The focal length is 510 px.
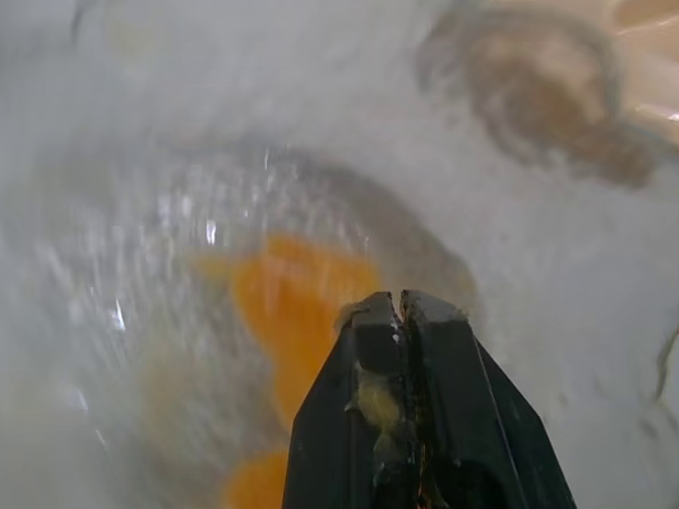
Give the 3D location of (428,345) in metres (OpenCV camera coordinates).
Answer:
(0.013, 0.014, 0.076)

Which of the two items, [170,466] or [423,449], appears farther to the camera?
[170,466]

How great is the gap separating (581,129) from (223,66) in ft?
0.407

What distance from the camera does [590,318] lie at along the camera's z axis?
15.4cm

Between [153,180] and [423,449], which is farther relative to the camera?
[153,180]

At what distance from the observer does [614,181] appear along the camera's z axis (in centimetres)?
16.5

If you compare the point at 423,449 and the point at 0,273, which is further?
the point at 0,273

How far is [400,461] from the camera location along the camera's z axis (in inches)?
2.47

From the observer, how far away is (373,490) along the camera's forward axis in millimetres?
58

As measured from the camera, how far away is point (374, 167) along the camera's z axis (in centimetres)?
16.9

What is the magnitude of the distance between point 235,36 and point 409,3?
64 mm

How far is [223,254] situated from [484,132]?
9.8cm

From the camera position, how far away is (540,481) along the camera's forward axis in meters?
0.059

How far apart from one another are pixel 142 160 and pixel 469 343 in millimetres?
136

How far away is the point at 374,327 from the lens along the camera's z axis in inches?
3.19

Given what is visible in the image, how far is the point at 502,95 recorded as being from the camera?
6.85 inches

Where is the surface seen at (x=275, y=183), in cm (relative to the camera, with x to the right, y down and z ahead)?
(-2.2, -2.4, 17.0)

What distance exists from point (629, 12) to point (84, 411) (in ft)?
0.714

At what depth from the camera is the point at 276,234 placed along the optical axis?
0.552 ft

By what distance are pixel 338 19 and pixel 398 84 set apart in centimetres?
3.3

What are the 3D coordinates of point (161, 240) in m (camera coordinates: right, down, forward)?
(-0.060, -0.005, 0.169)
